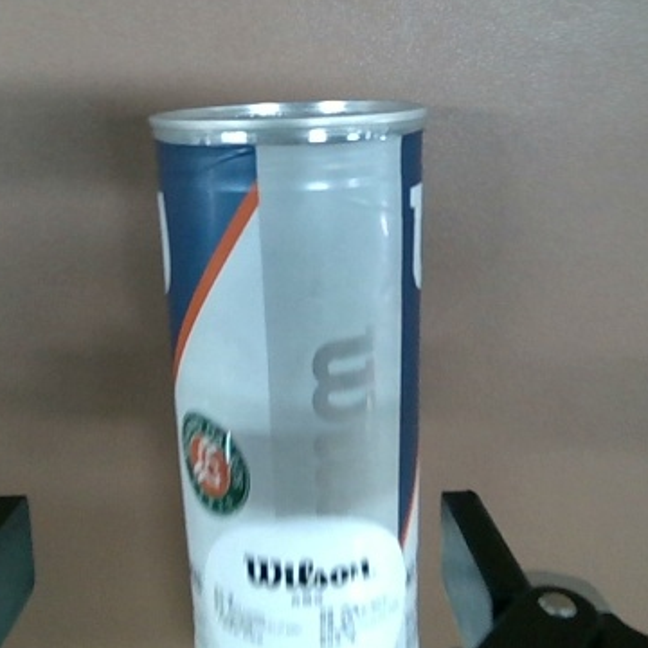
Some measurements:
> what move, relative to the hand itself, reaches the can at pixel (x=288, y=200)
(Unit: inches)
Right 0.5 inches / up 2.8 inches / forward 0.3 inches
